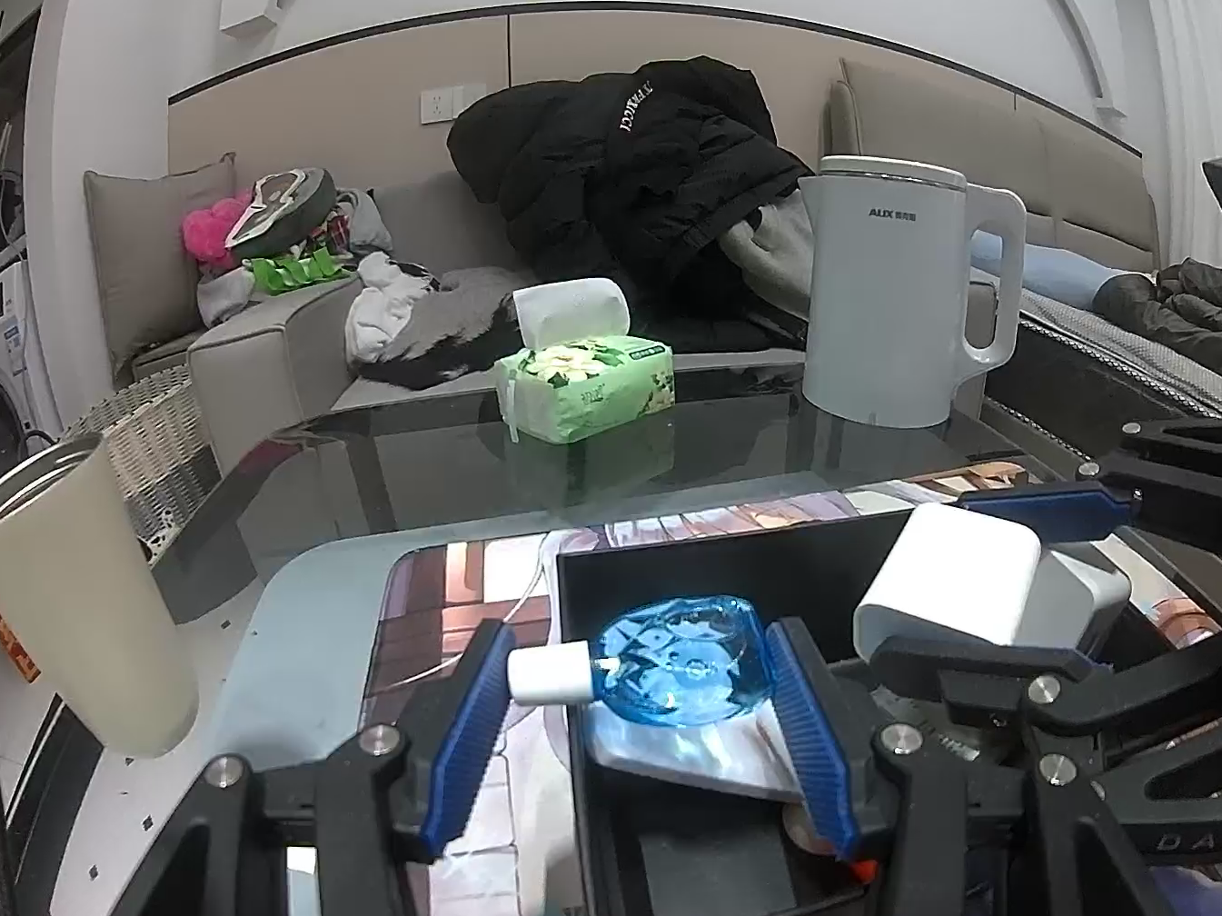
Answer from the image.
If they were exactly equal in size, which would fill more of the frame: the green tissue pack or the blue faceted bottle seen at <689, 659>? the blue faceted bottle
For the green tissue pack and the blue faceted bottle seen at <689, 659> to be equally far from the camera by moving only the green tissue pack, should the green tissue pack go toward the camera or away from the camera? toward the camera
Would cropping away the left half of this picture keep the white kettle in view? yes
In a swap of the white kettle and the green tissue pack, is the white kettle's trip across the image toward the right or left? left
